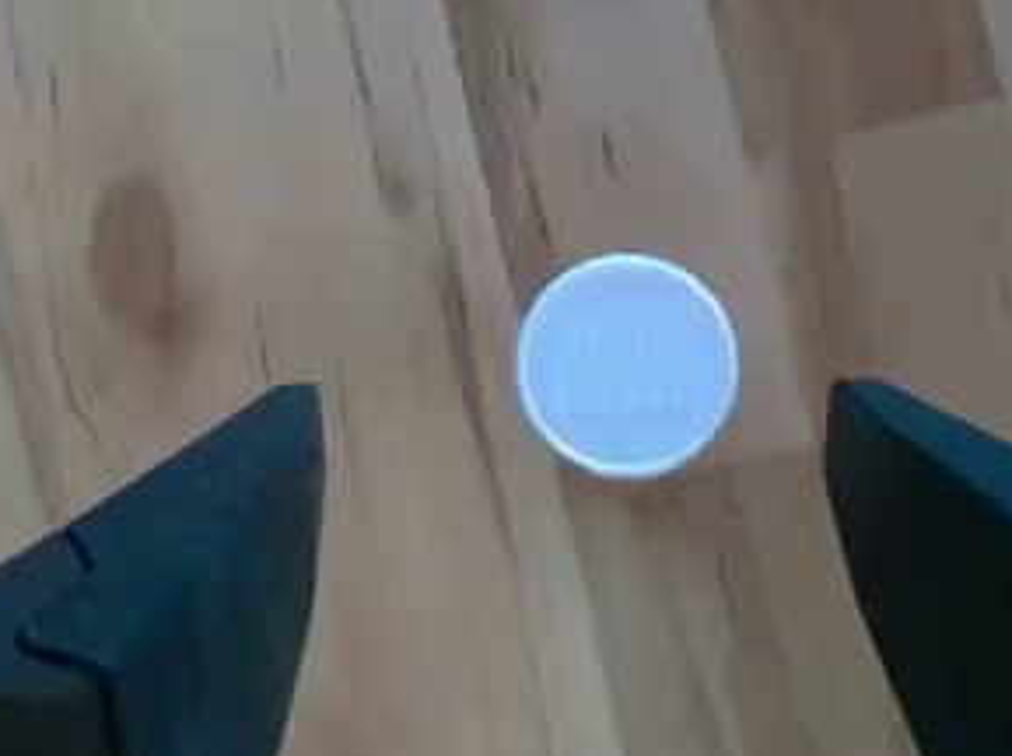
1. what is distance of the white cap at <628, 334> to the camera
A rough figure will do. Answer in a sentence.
From the lens, the white cap at <628, 334> is about 5 inches away.
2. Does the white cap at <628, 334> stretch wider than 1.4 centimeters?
yep
